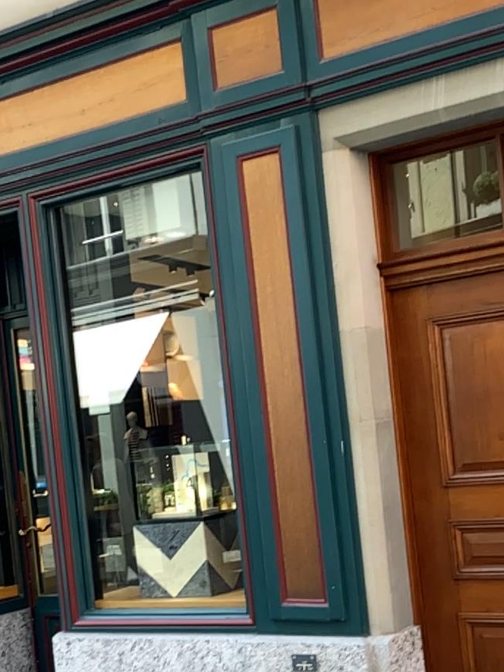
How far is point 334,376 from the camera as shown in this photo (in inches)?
195

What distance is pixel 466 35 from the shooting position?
15.3ft

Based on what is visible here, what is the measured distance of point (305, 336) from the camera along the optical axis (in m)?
5.03

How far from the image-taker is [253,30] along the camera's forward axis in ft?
16.8

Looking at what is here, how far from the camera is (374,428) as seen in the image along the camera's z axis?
4.97m

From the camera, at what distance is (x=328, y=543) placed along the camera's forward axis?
16.3 ft
